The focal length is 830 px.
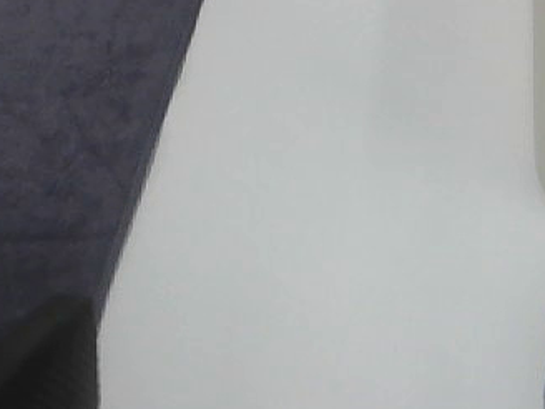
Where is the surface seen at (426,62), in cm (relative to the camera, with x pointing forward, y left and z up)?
(46.3, -8.7, 8.1)

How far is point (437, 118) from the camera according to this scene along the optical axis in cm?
44.1

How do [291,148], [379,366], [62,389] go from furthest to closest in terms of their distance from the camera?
[291,148], [379,366], [62,389]

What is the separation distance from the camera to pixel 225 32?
18.98 inches

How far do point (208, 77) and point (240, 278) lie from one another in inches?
5.01

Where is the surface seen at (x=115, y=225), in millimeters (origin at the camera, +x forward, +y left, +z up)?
(415, 76, -10)

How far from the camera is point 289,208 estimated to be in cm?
41.6

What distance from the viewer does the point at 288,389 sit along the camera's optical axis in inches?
14.45

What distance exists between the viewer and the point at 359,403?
362mm

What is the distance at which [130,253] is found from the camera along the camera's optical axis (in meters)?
0.41

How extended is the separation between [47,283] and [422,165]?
0.19 meters

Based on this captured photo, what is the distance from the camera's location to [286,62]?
0.47 meters

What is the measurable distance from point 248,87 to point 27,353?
368 mm

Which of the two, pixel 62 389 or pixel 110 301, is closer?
pixel 62 389

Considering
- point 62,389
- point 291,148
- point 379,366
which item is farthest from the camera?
point 291,148

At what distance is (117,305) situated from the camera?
0.39 meters

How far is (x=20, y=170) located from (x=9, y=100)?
0.05 meters

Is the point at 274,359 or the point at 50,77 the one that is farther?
the point at 50,77

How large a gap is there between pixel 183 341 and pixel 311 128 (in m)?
0.13

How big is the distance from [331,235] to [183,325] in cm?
8.2

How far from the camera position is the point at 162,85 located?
46.2 centimetres

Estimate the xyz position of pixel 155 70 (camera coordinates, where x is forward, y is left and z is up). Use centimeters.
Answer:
(46.8, 6.6, 7.5)

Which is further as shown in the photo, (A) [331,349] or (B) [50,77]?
(B) [50,77]
